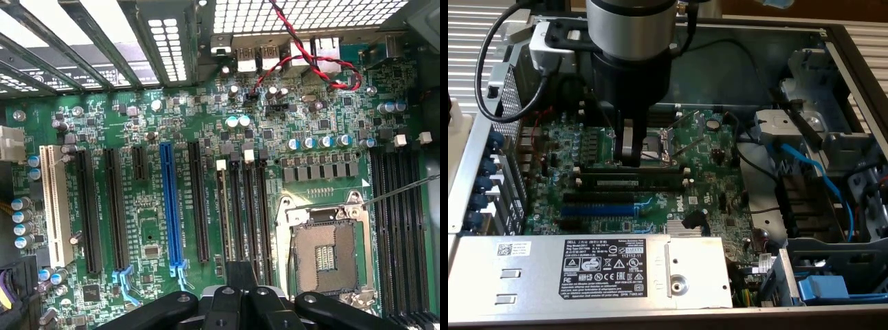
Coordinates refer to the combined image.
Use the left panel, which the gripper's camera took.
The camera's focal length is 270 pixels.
Input: From the camera, how far is the ram @ 224,213 (centimetres)?
Output: 20.9 centimetres
Input: How far back from the lens is the white end clip @ 221,165 (centimetres)?
Output: 18.9 centimetres
Input: Which is nearer to us in this shot, the surface at 323,314 or the surface at 202,10?
Output: the surface at 323,314
Input: I need to know which of the surface at 97,73 and the surface at 376,299 is farther from the camera.
Output: the surface at 376,299
